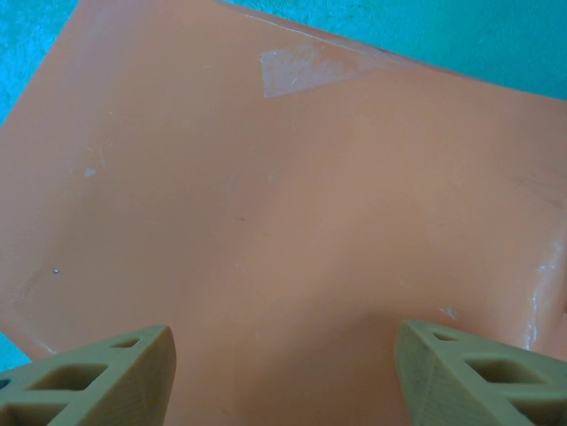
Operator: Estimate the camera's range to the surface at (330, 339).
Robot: 9.2 cm
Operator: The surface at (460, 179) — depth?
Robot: 9.0 cm
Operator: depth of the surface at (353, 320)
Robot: 9.2 cm
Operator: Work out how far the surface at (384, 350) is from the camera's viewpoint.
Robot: 8.9 cm
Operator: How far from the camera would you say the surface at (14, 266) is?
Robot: 12.7 cm
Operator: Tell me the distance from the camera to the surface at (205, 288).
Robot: 10.2 cm
